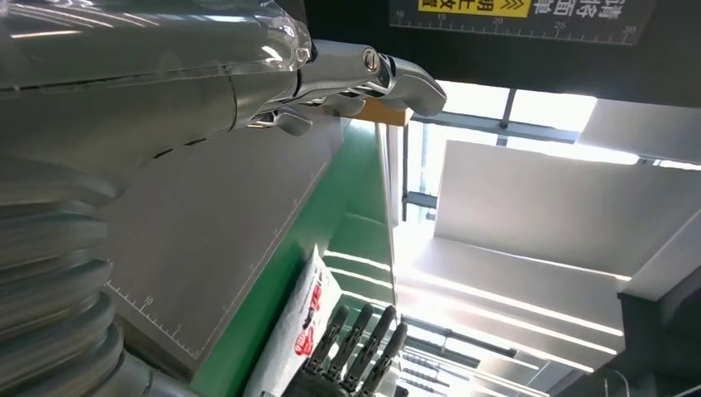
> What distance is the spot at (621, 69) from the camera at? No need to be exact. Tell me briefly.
280 millimeters, roughly.
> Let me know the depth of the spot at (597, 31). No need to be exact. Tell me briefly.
Approximately 270 millimeters.
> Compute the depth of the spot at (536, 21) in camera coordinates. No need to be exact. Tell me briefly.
281 millimeters from the camera.
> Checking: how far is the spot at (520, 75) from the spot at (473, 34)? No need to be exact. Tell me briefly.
They're about 55 millimeters apart.
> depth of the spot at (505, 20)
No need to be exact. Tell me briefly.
The depth is 290 millimeters.
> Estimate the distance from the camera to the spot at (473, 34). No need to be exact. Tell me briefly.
Roughly 306 millimeters from the viewpoint.
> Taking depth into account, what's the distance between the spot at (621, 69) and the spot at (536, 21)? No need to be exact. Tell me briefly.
Roughly 77 millimeters.
